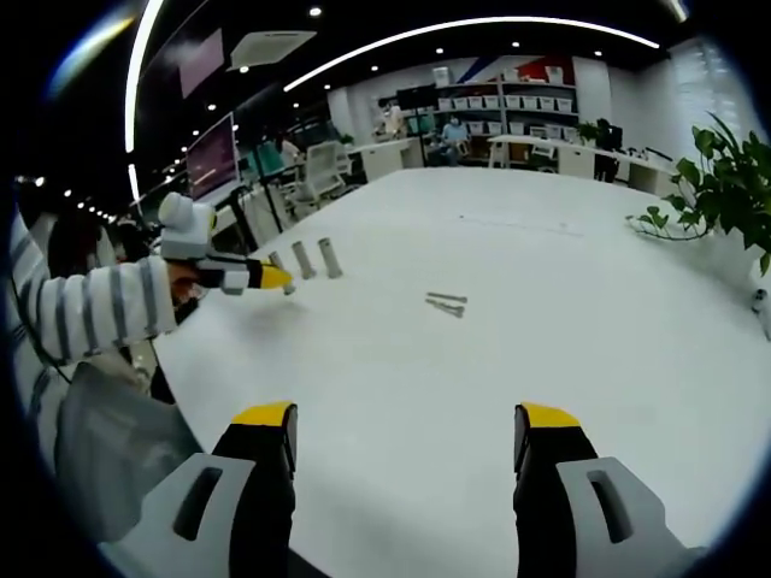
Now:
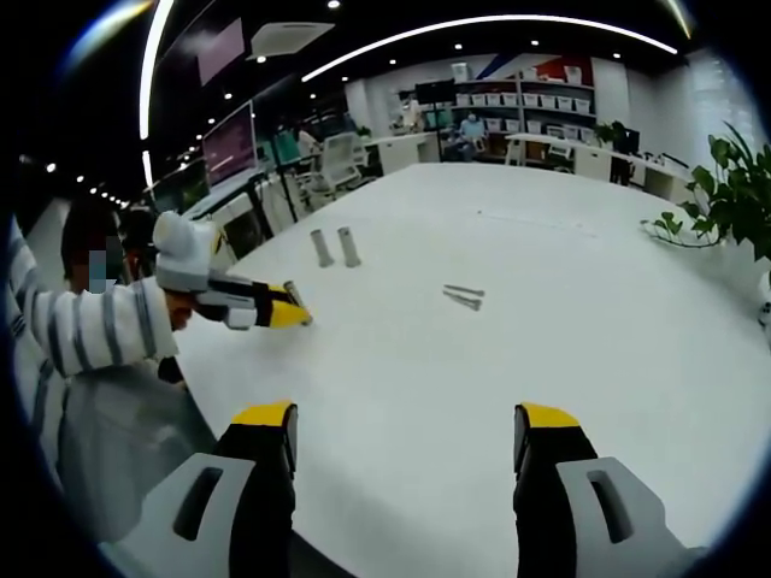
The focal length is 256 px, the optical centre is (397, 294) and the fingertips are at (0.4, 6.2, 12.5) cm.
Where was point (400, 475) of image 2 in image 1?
[392, 482]
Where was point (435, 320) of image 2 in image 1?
[421, 328]
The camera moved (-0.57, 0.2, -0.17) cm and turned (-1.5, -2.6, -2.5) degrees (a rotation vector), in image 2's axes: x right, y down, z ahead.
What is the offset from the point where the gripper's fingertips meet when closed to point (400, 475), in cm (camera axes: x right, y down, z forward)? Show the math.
In image 1: (392, 482)
Lens distortion: too large to triangulate
Depth: about 16.0 cm
Right of the camera: about 0.2 cm
Down from the camera: about 13.8 cm
Offset = (right, down, depth) - fingertips = (0.2, 13.8, 16.0) - (0.4, 6.2, 12.5) = (-0.2, 7.6, 3.5) cm
Between the fingers? no
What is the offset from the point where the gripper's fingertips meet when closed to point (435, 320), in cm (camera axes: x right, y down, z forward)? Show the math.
In image 1: (421, 328)
Lens distortion: small
Corrected for the turn = (421, 328) rotated by (1.5, 2.6, 2.5) degrees = (431, 323)
Disparity in x = 431 - 435 = -4 px, too small to triangulate
Depth: about 28.7 cm
Right of the camera = (x - centre x) * depth / focal length = (435 - 397) * 28.7 / 256 = 4.3 cm
Down from the camera = (y - centre y) * depth / focal length = (320 - 294) * 28.7 / 256 = 2.9 cm
Offset = (right, down, depth) - fingertips = (4.3, 2.9, 28.7) - (0.4, 6.2, 12.5) = (3.9, -3.3, 16.2) cm
Between the fingers? no
